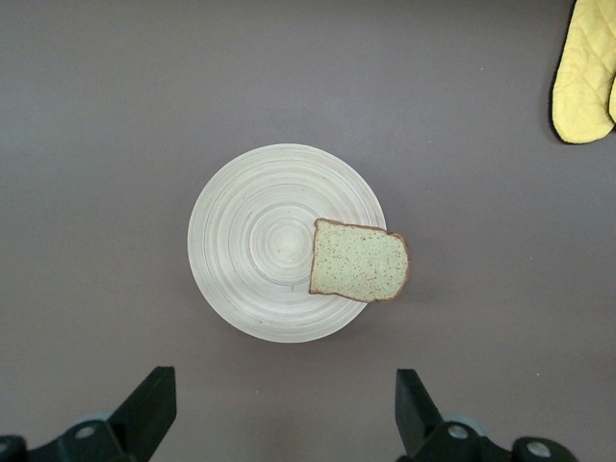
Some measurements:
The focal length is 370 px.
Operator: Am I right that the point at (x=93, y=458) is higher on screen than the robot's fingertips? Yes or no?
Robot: no
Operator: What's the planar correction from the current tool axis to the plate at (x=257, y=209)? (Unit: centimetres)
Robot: left by 7.3 cm and up by 6.6 cm
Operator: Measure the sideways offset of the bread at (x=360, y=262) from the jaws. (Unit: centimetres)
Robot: right by 8.1 cm
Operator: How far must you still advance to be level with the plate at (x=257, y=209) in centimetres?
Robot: roughly 41.6 cm
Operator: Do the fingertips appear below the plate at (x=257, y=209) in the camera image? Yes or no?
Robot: yes
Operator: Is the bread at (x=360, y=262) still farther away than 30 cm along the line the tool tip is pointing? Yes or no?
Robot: yes
